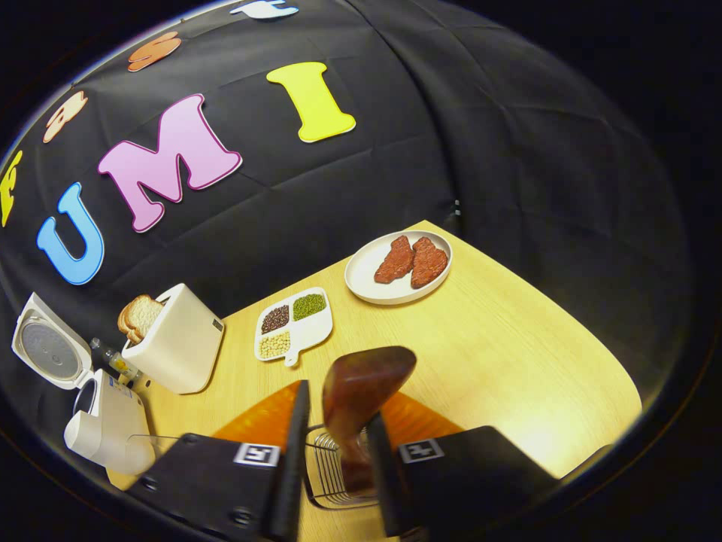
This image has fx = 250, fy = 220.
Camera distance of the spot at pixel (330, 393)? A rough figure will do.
About 8 centimeters.
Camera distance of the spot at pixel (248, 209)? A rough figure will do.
About 55 centimeters.
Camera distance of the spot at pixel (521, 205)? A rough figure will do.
About 59 centimeters.
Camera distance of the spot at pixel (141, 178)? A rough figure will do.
About 38 centimeters.
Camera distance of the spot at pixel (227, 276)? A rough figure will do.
About 59 centimeters.
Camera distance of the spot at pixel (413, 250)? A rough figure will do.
About 47 centimeters.
